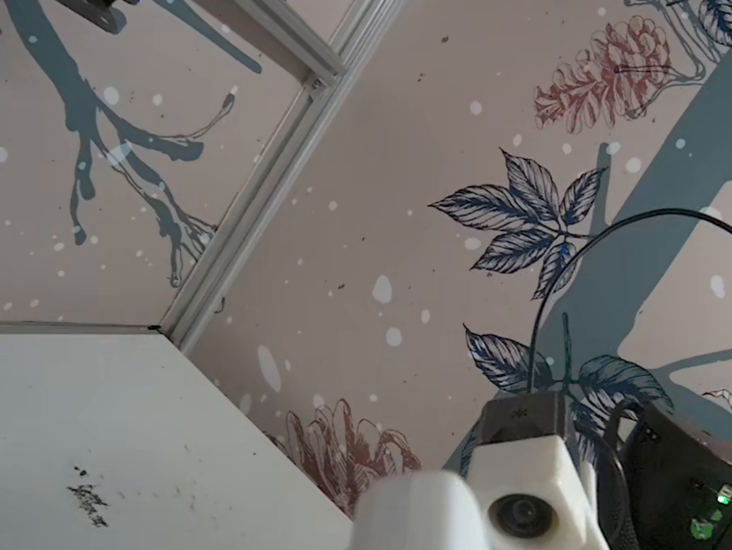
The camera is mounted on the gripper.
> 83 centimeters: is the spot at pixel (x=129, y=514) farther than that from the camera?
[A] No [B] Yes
[A]
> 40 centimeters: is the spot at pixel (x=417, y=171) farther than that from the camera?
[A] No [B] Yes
[B]
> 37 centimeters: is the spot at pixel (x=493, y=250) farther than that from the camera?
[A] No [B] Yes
[B]
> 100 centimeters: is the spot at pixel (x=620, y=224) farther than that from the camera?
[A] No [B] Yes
[A]
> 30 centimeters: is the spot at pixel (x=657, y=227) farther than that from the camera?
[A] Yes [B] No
[A]
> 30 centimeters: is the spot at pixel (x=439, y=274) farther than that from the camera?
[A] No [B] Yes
[B]
